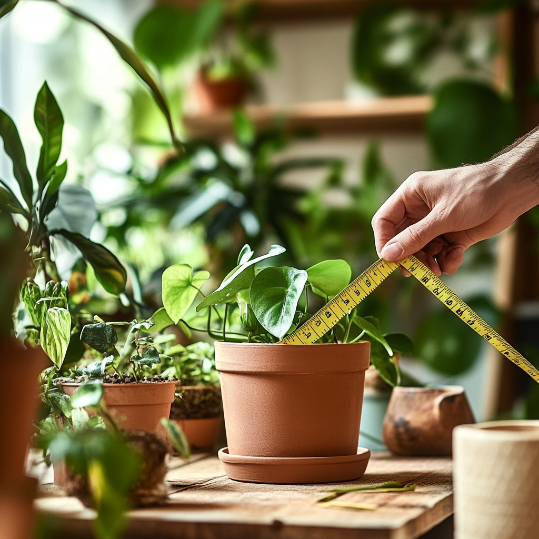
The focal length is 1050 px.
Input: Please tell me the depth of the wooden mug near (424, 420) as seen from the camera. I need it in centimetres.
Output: 117.7 centimetres
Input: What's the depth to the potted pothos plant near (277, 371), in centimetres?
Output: 98.0 centimetres
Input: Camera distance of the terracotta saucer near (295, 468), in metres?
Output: 0.986 metres
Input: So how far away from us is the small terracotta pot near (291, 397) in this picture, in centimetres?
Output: 98.6 centimetres
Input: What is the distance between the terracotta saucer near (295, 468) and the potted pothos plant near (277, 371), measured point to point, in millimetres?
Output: 93 millimetres
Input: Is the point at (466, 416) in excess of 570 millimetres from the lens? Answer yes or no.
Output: Yes
